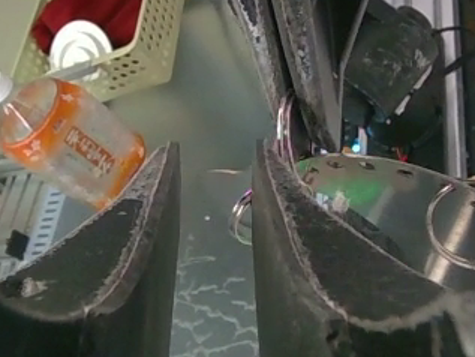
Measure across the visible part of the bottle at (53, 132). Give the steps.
Physical span ≈ 9.4 cm
Opposite edges: (29, 168), (83, 89)
Span in the image = √((83 - 29)² + (168 - 89)²) = 96 px
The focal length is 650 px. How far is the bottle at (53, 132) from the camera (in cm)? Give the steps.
Distance from the camera = focal length · physical span / span in the image = 650 · 9.4 / 96 = 63.6 cm
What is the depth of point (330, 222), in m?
0.098
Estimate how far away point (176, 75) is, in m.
0.794
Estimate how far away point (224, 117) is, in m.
0.711
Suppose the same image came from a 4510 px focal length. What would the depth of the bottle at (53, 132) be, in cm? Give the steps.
Distance from the camera = focal length · physical span / span in the image = 4510 · 9.4 / 96 = 441.6 cm
